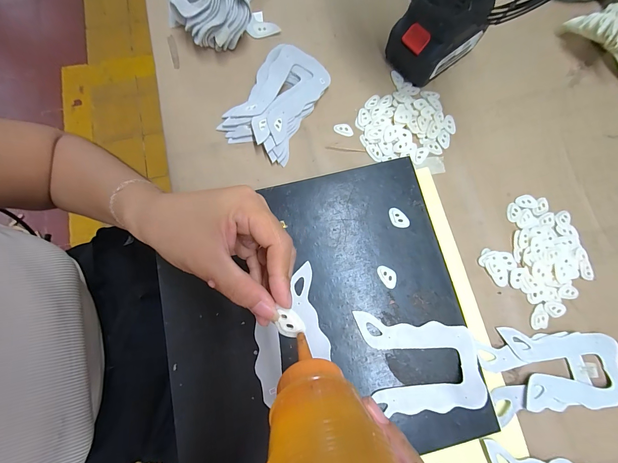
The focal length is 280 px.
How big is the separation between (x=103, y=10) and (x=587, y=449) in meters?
1.977

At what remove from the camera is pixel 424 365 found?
285 mm

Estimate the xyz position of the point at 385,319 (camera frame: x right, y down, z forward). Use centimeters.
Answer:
(8.0, 9.2, 29.5)

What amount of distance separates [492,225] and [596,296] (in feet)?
0.453

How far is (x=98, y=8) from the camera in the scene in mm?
1271

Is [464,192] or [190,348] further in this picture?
[464,192]

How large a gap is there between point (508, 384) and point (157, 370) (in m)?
0.410

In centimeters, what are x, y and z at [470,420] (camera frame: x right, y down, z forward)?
(15.6, 18.3, 27.2)

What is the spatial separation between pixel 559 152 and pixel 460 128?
0.129m

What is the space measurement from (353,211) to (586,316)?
0.291 m

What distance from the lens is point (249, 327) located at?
0.958 feet

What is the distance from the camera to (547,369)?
0.993 ft

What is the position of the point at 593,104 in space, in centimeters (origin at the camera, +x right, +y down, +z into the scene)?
(38.9, -17.4, 38.6)

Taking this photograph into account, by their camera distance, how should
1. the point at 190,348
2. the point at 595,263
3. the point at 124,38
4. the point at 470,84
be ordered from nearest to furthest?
the point at 190,348, the point at 595,263, the point at 470,84, the point at 124,38

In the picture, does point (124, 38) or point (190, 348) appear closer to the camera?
point (190, 348)

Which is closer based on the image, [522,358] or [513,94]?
[522,358]

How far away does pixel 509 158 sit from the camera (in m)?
0.364

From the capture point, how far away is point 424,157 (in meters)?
0.361

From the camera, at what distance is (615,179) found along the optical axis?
0.359m

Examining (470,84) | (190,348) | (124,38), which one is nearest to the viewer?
(190,348)

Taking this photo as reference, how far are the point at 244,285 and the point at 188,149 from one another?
0.829ft

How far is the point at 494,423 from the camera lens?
0.900ft

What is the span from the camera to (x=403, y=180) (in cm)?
32.9
